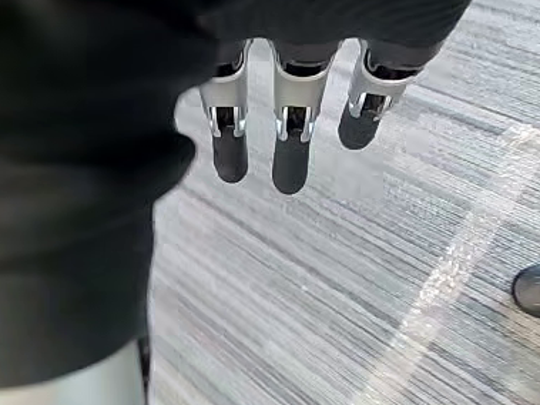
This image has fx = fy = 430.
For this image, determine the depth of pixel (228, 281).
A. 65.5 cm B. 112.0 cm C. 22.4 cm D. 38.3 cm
A.

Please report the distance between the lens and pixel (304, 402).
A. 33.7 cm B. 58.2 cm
B.

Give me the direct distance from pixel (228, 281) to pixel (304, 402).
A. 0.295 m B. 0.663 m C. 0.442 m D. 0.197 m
D.

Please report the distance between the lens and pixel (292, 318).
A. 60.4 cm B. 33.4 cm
A.

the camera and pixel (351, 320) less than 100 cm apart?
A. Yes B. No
A.

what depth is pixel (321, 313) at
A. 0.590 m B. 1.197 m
A.

